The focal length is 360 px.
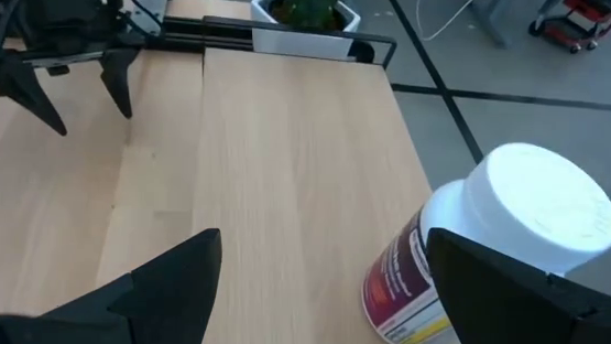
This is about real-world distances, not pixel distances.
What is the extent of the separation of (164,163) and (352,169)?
259 millimetres

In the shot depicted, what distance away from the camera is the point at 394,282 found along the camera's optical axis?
7.50 inches

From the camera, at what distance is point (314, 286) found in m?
0.23

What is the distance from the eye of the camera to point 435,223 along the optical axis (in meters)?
0.16

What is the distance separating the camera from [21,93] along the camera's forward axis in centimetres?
34.9

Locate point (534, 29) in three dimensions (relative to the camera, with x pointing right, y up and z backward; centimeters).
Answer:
(187.1, 116.5, -301.7)

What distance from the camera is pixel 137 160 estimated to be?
43.6 centimetres

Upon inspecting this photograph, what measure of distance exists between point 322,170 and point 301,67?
13.6 cm

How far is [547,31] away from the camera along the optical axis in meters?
3.00

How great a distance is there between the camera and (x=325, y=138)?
32.1 cm

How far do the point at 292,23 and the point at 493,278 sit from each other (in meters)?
0.44

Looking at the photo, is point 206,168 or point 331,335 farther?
point 206,168

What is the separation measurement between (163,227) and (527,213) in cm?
35.5

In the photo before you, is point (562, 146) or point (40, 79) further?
point (562, 146)

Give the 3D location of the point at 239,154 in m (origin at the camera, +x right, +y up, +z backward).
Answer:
(-0.054, 0.014, -0.288)

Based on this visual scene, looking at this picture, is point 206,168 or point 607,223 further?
point 206,168

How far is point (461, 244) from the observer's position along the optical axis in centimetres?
9.2
